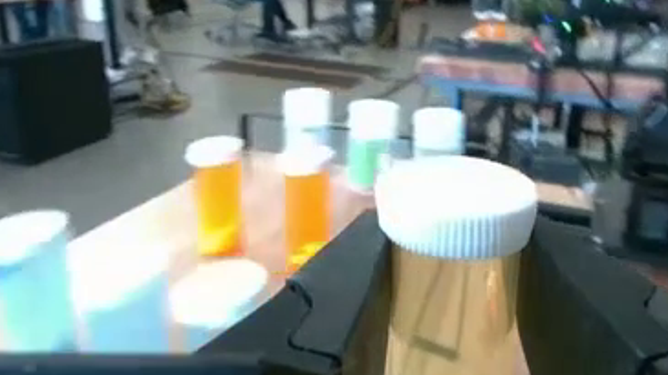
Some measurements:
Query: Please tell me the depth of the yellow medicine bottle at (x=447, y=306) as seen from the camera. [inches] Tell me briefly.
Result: From the viewpoint of this photo, the yellow medicine bottle at (x=447, y=306) is 3.6 inches away.
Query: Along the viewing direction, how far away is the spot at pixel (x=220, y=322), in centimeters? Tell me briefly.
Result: From where the picture was taken, the spot at pixel (x=220, y=322) is about 19.3 centimeters away.
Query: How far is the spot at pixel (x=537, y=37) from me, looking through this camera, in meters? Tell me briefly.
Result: The spot at pixel (x=537, y=37) sits 1.713 meters from the camera.
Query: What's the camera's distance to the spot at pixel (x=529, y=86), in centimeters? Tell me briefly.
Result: Measured from the camera, the spot at pixel (x=529, y=86) is 161.5 centimeters away.
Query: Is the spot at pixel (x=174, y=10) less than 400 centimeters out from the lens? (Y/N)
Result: N.
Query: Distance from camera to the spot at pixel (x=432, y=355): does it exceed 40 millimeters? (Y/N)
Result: Y.
